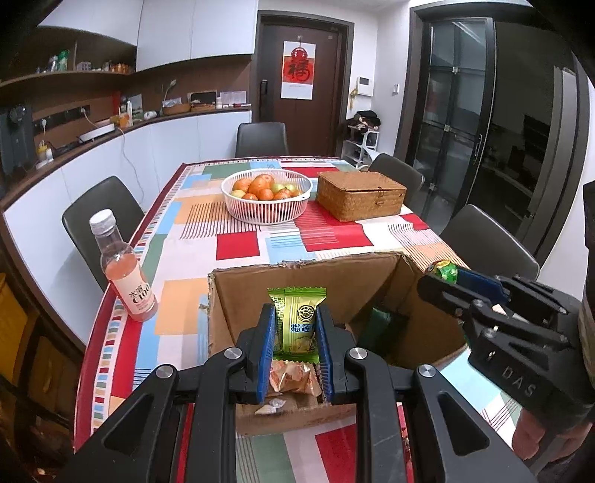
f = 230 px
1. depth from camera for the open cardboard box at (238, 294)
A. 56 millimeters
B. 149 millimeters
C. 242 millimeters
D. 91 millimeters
C
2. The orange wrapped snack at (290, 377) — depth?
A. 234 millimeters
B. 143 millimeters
A
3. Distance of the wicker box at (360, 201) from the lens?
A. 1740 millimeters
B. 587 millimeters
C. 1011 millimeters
B
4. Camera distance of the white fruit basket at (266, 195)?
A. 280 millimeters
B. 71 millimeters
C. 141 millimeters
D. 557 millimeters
D
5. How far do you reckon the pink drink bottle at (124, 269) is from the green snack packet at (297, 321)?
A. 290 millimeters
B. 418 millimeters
A
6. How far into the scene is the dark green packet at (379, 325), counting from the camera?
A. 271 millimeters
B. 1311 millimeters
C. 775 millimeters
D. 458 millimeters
A
